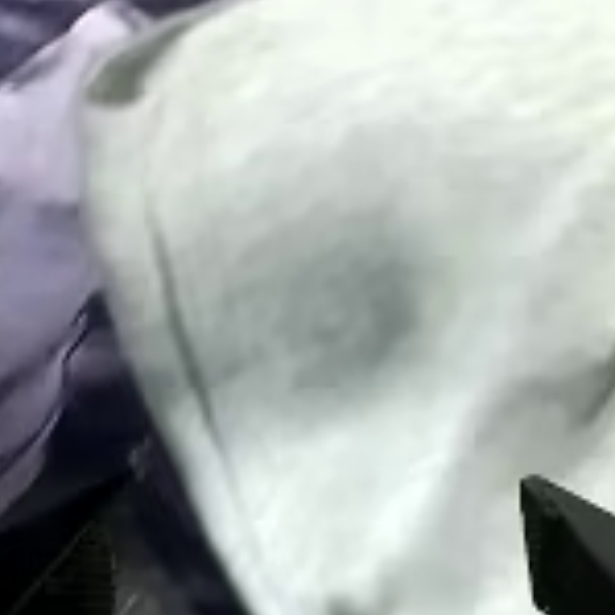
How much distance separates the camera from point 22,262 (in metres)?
0.167

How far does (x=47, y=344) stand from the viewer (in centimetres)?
17.7

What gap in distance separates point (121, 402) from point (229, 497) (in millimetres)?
44

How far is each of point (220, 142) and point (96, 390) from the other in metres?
0.053

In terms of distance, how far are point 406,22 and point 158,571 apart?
0.426 ft

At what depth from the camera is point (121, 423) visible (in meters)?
0.197

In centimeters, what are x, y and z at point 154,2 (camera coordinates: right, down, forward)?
(-2.4, -4.8, 15.8)

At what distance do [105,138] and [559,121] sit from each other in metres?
0.103

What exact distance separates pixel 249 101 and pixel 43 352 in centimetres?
5.8

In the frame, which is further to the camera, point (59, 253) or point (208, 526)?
point (208, 526)

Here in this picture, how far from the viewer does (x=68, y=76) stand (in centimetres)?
15.6

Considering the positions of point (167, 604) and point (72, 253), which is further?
point (167, 604)

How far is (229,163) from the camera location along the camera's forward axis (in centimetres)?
18.1

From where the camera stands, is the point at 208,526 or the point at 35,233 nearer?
the point at 35,233

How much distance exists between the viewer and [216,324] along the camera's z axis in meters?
0.198

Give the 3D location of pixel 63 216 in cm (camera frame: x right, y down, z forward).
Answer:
(-4.1, -1.5, 16.8)

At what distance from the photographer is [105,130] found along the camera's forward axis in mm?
164

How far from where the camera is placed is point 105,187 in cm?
17.0

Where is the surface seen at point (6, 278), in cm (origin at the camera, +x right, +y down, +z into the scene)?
(-5.0, -0.5, 16.7)

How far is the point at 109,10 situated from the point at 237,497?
11.6 centimetres

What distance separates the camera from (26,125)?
0.156m
